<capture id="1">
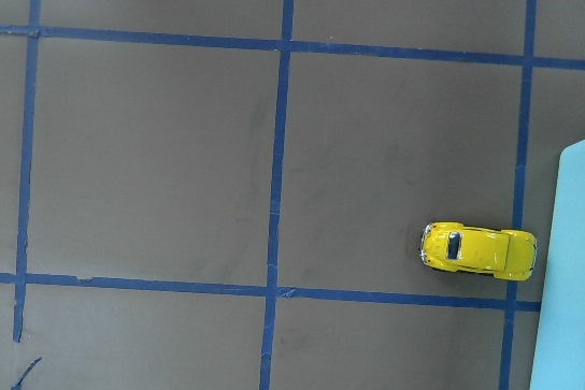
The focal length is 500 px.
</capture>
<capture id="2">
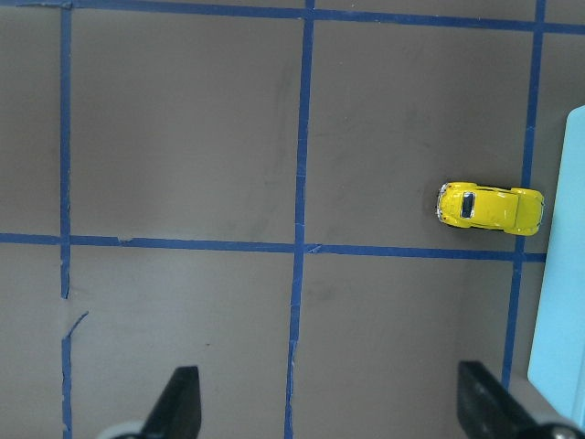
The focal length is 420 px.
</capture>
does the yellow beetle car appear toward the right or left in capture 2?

right

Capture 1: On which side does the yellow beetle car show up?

right

